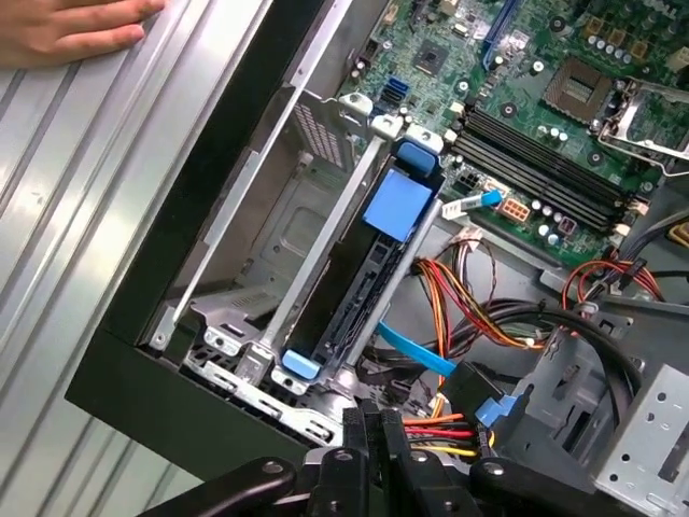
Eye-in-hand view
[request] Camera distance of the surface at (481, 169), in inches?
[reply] The camera is 12.7 in from the surface at (481, 169).
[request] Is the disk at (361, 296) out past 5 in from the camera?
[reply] yes
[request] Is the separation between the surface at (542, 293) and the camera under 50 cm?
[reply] yes
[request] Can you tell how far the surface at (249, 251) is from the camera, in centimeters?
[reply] I'd estimate 32.7 cm.
